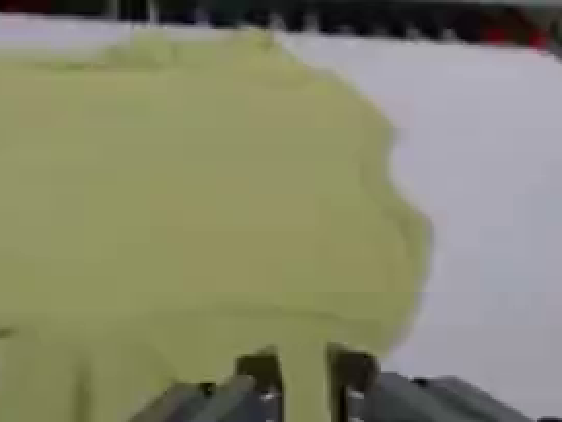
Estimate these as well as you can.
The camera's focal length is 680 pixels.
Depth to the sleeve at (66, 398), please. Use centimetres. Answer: 31 cm
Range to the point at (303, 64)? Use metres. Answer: 0.67 m
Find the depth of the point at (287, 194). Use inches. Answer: 19 in
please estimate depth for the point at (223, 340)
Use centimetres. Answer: 35 cm
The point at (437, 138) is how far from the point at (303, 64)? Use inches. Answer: 7 in
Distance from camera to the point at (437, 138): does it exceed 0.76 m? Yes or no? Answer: no
